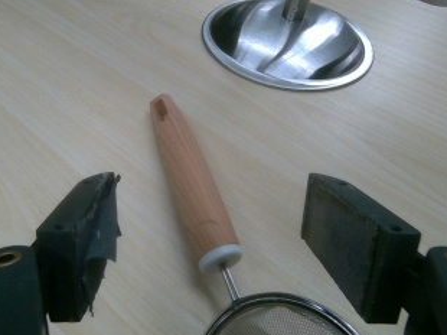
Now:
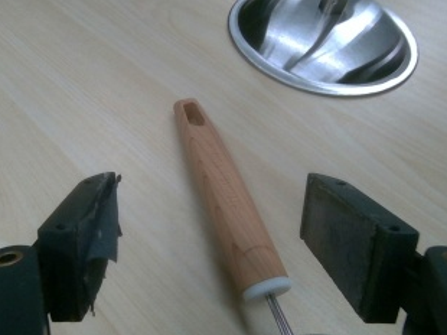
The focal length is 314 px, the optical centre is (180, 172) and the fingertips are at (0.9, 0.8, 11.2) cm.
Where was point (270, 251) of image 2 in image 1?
[224, 225]
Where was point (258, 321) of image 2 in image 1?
[221, 294]
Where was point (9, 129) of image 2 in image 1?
[0, 130]
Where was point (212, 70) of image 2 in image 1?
[189, 72]
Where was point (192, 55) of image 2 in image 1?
[170, 61]
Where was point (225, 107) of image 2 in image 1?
[202, 104]
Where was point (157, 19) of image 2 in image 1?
[137, 32]
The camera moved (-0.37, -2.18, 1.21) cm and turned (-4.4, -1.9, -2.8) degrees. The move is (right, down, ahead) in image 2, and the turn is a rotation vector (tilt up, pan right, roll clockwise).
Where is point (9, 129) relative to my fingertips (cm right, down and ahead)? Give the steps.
Match in image 1: (0, 130)
Lens distortion: small
With the camera's turn undone = (0, 130) rotated by (4.4, 1.9, 2.8) degrees = (14, 98)
Disparity in y = 98 - 129 = -31 px
Pixels from centre = 98 - 172 = -74 px
Depth = (focal length · move down - pixels from centre · move ahead) / disparity = (314 · (-2.18) - (-74) · 1.21) / (-31) = (-684.52 - (-89.54)) / (-31) = -594.98 / (-31) = 19.2 cm
Right of the camera = (x - centre x) · depth / focal length = (9 - 180) · 19.2 / 314 = -10.5 cm
Down from the camera = (y - centre y) · depth / focal length = (129 - 172) · 19.2 / 314 = -2.6 cm
Offset = (right, down, depth) - fingertips = (-10.5, -2.6, 19.2) - (0.9, 0.8, 11.2) = (-11.4, -3.4, 8.0) cm
Between the fingers? no
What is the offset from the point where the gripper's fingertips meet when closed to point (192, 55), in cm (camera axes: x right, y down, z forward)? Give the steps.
Match in image 1: (170, 61)
Lens distortion: small
With the camera's turn undone = (170, 61) rotated by (4.4, 1.9, 2.8) degrees = (186, 33)
Disparity in y = 33 - 55 = -22 px
Pixels from centre = 33 - 172 = -139 px
Depth = (focal length · move down - pixels from centre · move ahead) / disparity = (314 · (-2.18) - (-139) · 1.21) / (-22) = (-684.52 - (-168.19)) / (-22) = -516.33 / (-22) = 23.5 cm
Right of the camera = (x - centre x) · depth / focal length = (192 - 180) · 23.5 / 314 = 0.9 cm
Down from the camera = (y - centre y) · depth / focal length = (55 - 172) · 23.5 / 314 = -8.8 cm
Offset = (right, down, depth) - fingertips = (0.9, -8.8, 23.5) - (0.9, 0.8, 11.2) = (0.0, -9.6, 12.3) cm
Between the fingers? no
